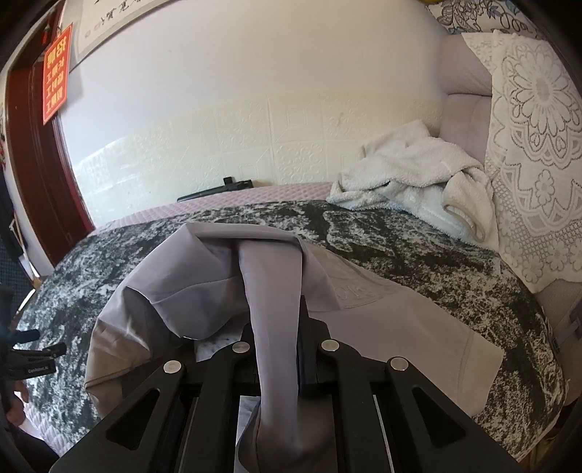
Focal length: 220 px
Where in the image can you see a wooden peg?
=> I can't find the wooden peg in this picture.
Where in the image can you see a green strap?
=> No green strap in view, so I can't say.
Is distance camera to the blanket at x=437, y=262 smaller than 730 mm? (yes/no)
=> Yes
